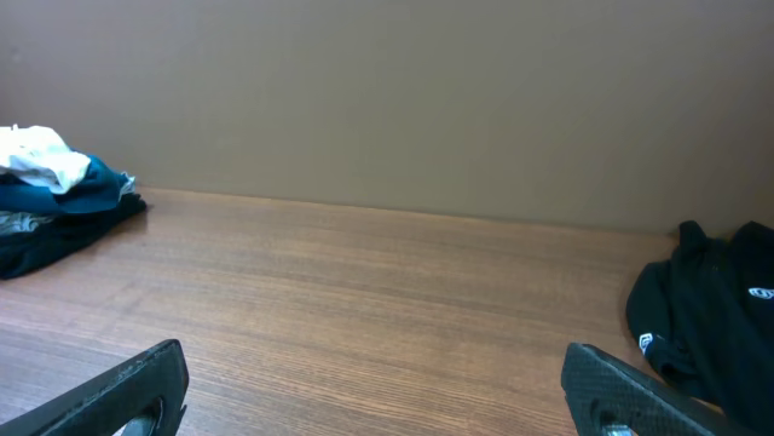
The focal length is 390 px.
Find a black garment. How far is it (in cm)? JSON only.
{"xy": [30, 250], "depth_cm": 48.9}
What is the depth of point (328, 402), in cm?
31.1
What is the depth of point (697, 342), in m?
0.346
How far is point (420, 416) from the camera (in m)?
0.300
